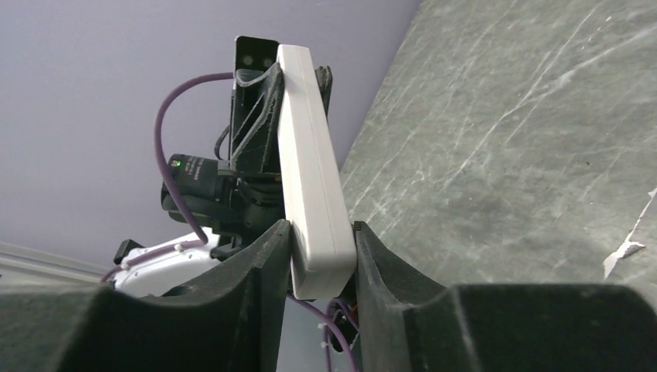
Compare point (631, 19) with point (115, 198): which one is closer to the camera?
point (631, 19)

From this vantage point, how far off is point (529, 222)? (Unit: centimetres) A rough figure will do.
30 centimetres

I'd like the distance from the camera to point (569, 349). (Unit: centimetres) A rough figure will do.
3 centimetres

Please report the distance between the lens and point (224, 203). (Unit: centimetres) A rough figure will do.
31 centimetres

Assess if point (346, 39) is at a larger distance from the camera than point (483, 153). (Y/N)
Y

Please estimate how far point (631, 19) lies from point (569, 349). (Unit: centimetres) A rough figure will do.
39 centimetres

